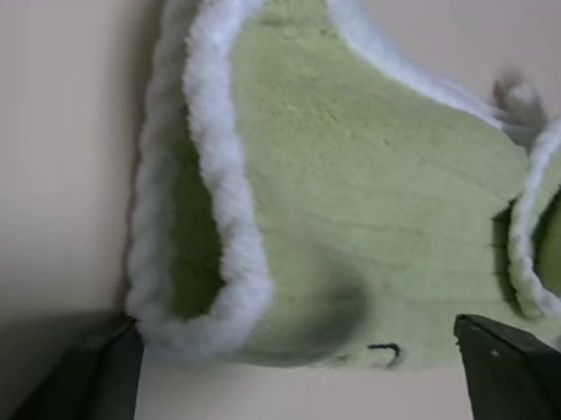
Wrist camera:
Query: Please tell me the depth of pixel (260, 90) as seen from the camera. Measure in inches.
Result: 5.5in
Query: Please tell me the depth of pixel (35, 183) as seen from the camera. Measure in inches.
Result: 4.6in
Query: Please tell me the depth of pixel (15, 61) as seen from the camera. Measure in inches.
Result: 4.5in
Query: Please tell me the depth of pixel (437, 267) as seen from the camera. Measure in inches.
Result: 8.5in
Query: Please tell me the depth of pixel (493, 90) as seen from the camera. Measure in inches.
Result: 12.4in
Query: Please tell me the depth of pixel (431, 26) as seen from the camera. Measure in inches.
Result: 10.2in
